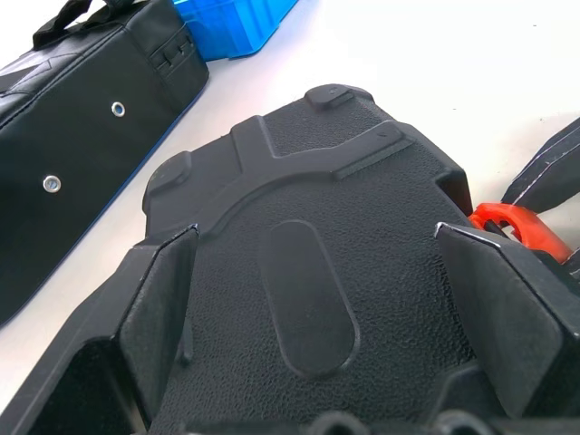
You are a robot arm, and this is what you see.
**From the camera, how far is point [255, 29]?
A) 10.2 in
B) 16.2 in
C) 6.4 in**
B)

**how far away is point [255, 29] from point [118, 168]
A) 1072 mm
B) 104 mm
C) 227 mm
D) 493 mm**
C)

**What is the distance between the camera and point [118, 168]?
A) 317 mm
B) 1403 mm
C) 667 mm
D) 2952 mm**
A)

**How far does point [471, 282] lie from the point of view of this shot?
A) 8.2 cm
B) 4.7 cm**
A)

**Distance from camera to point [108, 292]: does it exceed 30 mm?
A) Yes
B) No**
A)

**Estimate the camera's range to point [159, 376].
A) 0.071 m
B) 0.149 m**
A)

